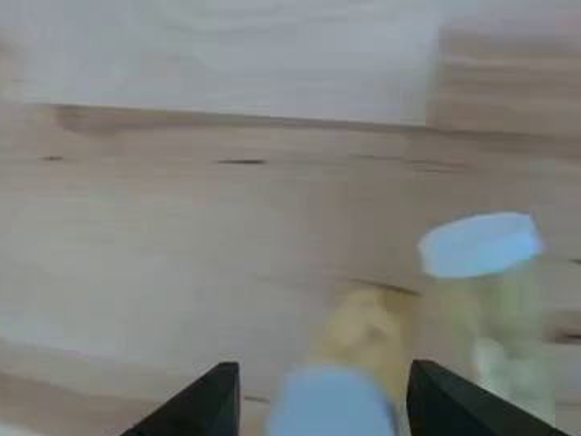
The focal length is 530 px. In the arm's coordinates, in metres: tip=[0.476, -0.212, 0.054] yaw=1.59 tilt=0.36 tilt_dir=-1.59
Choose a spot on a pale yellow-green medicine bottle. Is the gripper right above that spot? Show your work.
Pale yellow-green medicine bottle: at (481, 252)
Going straight down, the gripper lands at: (324, 383)
Offset right in the image ≈ 0.027 m
Offset up in the image ≈ 0.017 m
Image right, in the arm's axes = (cos(yaw), sin(yaw)) = (cos(1.59), sin(1.59)) = (-0.019, 1.000)
Image up, in the arm's axes = (-sin(yaw), cos(yaw)) = (-1.000, -0.019)
Move = offset right × image right + offset up × image up = 0.027 × (-0.019, 1.000) + 0.017 × (-1.000, -0.019) = (-0.018, 0.027) m
Target = tip + move = (0.476, -0.212) + (-0.018, 0.027) = (0.458, -0.185) m
Length of the move = √((-0.018)² + 0.027²) = 0.032 m
Lined up (within 0.02 m)? 0.032 ≥ 0.02, so no
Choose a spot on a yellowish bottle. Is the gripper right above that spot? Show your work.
Yellowish bottle: at (329, 428)
Going straight down, the gripper lands at: (324, 383)
Offset right in the image ≈ 0.003 m
Offset up in the image ≈ -0.007 m
Image right, in the arm's axes = (cos(yaw), sin(yaw)) = (cos(1.59), sin(1.59)) = (-0.019, 1.000)
Image up, in the arm's axes = (-sin(yaw), cos(yaw)) = (-1.000, -0.019)
Move = offset right × image right + offset up × image up = 0.003 × (-0.019, 1.000) + (-0.007) × (-1.000, -0.019) = (0.007, 0.003) m
Target = tip + move = (0.476, -0.212) + (0.007, 0.003) = (0.483, -0.209) m
Length of the move = √(0.007² + 0.003²) = 0.008 m
Lined up (within 0.02 m)? 0.008 < 0.02, so yes
